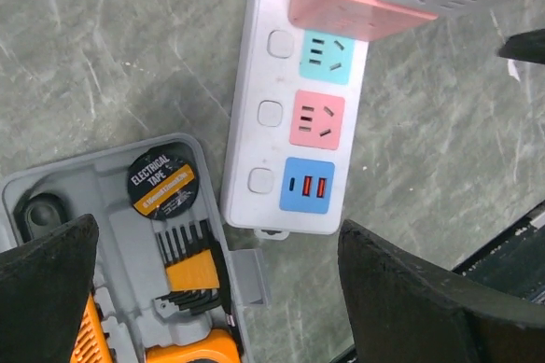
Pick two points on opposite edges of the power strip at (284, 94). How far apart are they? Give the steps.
Real size ≈ 8.0 cm
Opposite edges: (236, 88), (358, 105)
Size in the image = √((358 - 236)² + (105 - 88)²) = 123 px
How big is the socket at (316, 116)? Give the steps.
Real size ≈ 3.3 cm
Opposite edges: (313, 146), (320, 94)
Size in the image = √((320 - 313)² + (146 - 94)²) = 52 px
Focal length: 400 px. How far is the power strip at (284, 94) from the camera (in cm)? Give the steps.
Distance = focal length · real size / size in the image = 400 · 8.0 / 123 = 26.0 cm
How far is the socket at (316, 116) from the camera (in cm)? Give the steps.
Distance = focal length · real size / size in the image = 400 · 3.3 / 52 = 25.4 cm
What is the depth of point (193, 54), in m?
0.263
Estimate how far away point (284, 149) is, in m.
0.252
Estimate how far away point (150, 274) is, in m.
0.259
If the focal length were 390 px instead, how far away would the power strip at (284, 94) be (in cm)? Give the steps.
Distance = focal length · real size / size in the image = 390 · 8.0 / 123 = 25.4 cm
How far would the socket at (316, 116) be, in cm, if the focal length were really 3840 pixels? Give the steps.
Distance = focal length · real size / size in the image = 3840 · 3.3 / 52 = 243.7 cm
